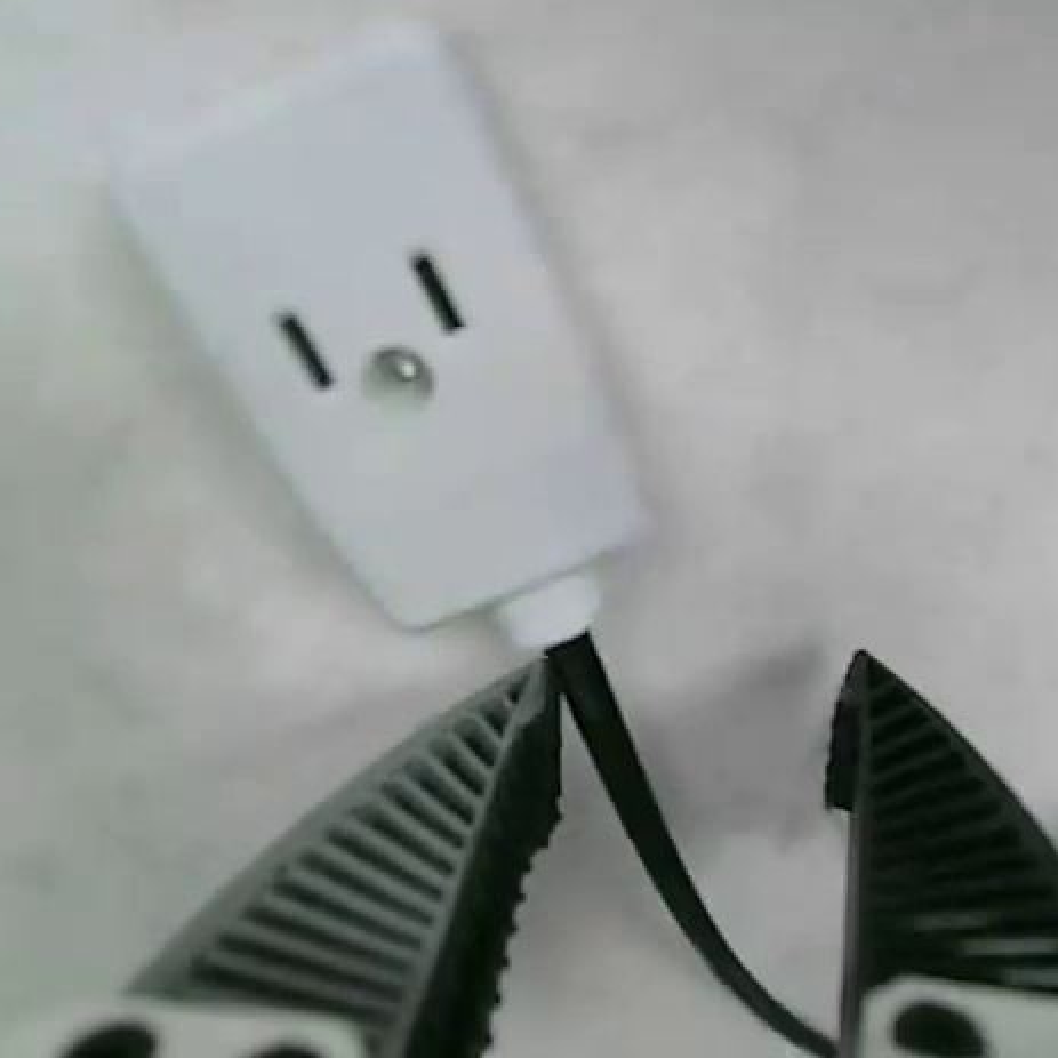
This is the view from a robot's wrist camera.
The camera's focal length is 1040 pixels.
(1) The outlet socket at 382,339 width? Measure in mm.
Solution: about 33 mm
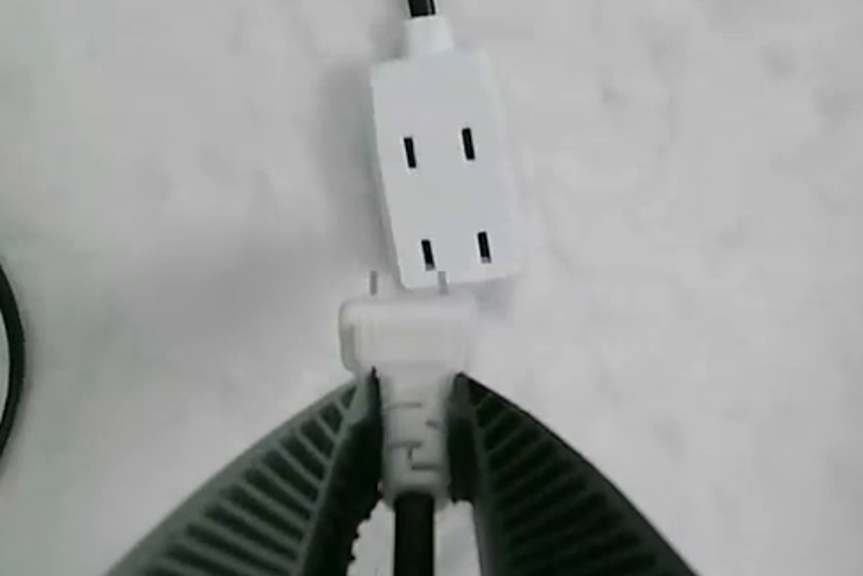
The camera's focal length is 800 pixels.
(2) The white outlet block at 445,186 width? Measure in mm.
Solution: about 28 mm
